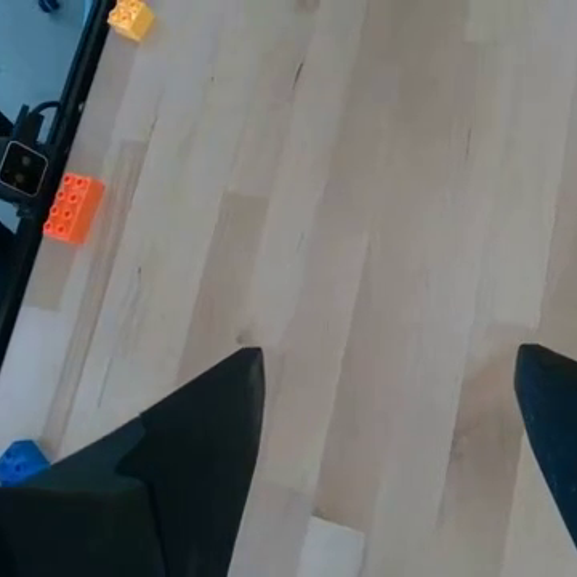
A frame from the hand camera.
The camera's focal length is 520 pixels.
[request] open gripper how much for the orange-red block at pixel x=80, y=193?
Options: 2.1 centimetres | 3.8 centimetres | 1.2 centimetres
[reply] 3.8 centimetres
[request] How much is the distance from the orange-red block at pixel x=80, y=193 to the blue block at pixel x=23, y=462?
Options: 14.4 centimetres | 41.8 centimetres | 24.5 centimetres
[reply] 24.5 centimetres
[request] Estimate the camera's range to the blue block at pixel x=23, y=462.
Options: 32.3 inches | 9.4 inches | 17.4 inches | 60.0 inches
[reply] 17.4 inches
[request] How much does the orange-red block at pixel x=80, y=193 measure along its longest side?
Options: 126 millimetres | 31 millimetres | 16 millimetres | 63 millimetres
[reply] 63 millimetres
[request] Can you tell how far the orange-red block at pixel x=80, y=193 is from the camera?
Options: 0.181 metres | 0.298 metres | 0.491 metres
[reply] 0.491 metres
